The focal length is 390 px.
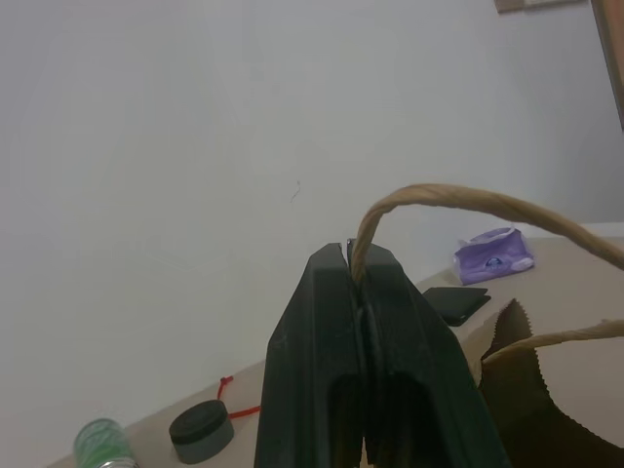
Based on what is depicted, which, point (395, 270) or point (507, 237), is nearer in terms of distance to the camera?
point (395, 270)

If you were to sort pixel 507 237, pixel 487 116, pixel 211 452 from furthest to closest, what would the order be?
pixel 487 116 → pixel 507 237 → pixel 211 452

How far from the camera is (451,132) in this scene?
2.669ft

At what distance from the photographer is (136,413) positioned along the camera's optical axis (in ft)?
1.870

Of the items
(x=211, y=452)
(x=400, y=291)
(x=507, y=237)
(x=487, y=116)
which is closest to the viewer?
(x=400, y=291)

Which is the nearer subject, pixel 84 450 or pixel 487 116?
pixel 84 450

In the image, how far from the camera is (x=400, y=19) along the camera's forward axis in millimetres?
792

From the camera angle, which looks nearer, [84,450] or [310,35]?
[84,450]

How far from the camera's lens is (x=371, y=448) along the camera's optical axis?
0.219 feet

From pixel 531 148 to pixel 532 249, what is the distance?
0.280 metres

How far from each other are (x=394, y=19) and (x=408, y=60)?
0.298 ft

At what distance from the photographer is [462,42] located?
832 millimetres

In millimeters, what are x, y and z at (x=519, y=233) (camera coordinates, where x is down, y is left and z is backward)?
(2, -364, -674)

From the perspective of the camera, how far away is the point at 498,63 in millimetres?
864

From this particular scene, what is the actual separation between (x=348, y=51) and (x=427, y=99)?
0.631 feet

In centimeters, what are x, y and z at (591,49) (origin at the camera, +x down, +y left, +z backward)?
(-47.6, -72.2, -98.5)

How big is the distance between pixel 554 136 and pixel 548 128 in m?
0.025

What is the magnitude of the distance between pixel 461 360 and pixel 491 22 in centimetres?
101.6

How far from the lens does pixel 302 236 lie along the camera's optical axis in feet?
2.280

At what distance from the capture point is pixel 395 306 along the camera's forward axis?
0.217ft

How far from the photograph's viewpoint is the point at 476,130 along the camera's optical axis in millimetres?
833

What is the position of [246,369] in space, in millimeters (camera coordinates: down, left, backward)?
(226, 110, -631)

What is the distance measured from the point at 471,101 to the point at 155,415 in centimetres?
85.2
